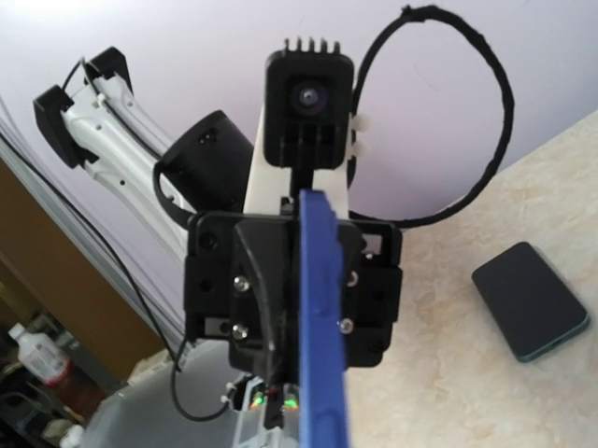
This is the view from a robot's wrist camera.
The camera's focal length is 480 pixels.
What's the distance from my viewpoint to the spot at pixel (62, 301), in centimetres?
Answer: Roughly 158.5 centimetres.
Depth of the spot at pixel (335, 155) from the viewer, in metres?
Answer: Close to 0.196 metres.
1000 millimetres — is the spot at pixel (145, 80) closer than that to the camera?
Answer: Yes
